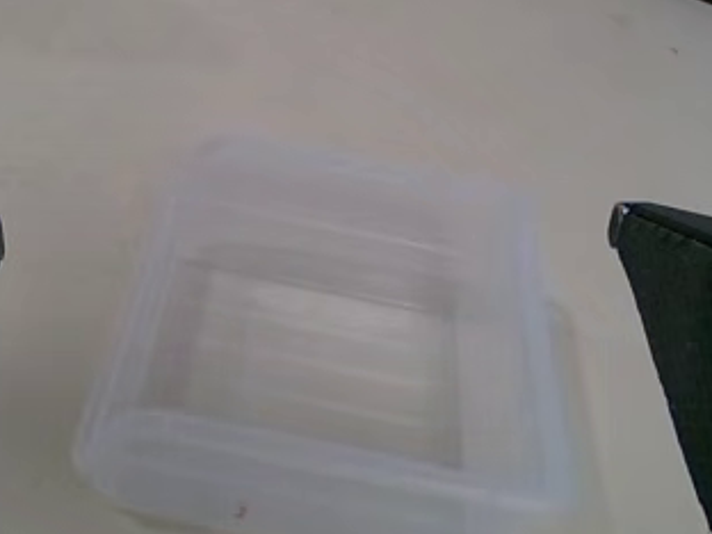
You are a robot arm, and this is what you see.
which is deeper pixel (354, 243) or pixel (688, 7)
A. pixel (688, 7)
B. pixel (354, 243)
A.

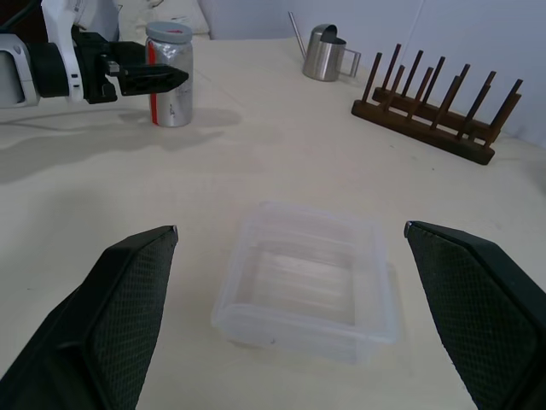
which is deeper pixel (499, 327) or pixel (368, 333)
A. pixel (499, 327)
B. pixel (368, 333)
B.

